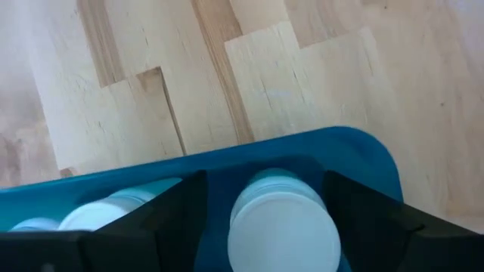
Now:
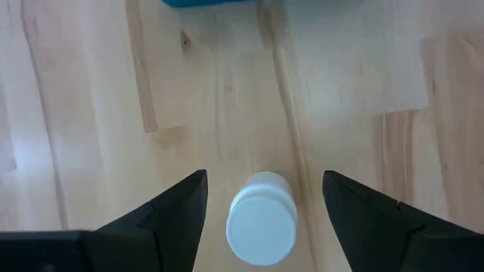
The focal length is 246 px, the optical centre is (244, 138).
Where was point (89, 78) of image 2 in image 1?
out of view
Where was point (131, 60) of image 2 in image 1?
out of view
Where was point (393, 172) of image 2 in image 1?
out of view
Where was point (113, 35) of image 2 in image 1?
out of view
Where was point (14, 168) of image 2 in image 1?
out of view
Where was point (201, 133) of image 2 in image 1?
out of view
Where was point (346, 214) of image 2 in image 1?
on the gripper
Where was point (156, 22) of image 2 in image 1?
out of view
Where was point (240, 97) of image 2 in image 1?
out of view
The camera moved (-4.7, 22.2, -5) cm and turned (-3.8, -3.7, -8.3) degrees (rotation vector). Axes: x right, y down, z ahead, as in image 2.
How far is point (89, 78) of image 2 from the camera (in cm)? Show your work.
Same point in image 1: out of view, so can't triangulate
Depth by eye ≈ 22.0 cm
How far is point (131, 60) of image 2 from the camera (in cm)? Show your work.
Same point in image 1: out of view, so can't triangulate
Depth by eye ≈ 21.4 cm
